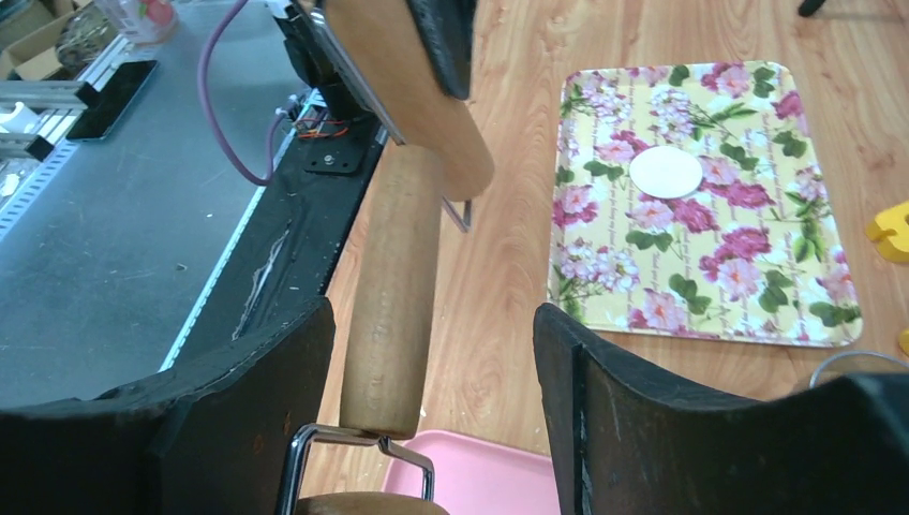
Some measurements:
For the small wooden rolling pin at pixel 433,166 and the floral tray at pixel 714,263, which is closer to the gripper's fingertips?
=> small wooden rolling pin
Horizontal direction for moving the pink tray at pixel 493,477 to the floral tray at pixel 714,263? (left/right)
=> right
Compared with the small wooden rolling pin at pixel 433,166, is the pink tray at pixel 493,477 closer to the camera or farther from it?
=> farther
To reach the pink tray at pixel 493,477 in this image, which way should the floral tray at pixel 714,263 go vertically?
=> down
